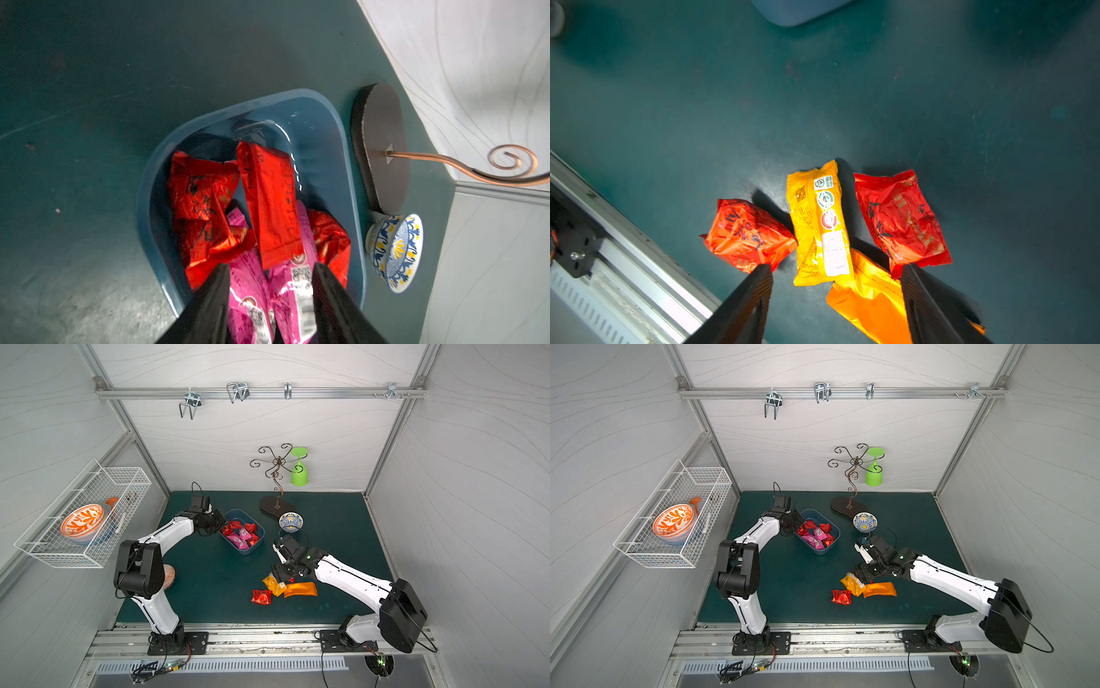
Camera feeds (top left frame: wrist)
If we only count the gripper's forward direction, how far is the long red sachet at x=268, y=202 from the fingertips?
Approx. 59 mm
Where is the long red sachet at x=268, y=202 left-right relative to the gripper fingers, and how far?
4 mm left
